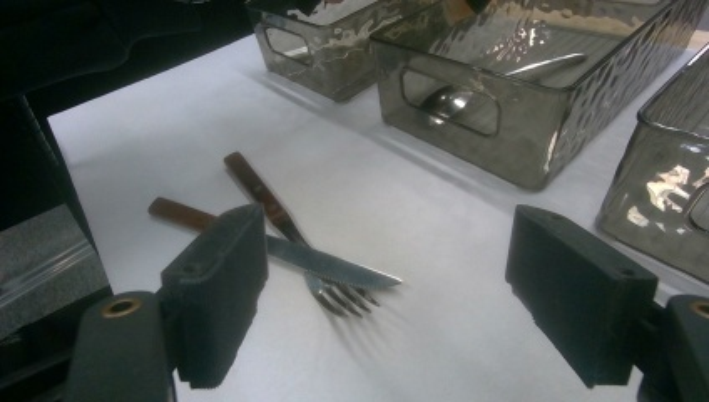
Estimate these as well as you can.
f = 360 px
The wooden-handled knife at (276, 243) sits 23.9 cm from the camera.
Point (639, 34) sits 22.3 cm from the camera.
Point (280, 52) sits 39.2 cm from the camera.
Point (275, 42) sits 39.4 cm from the camera.
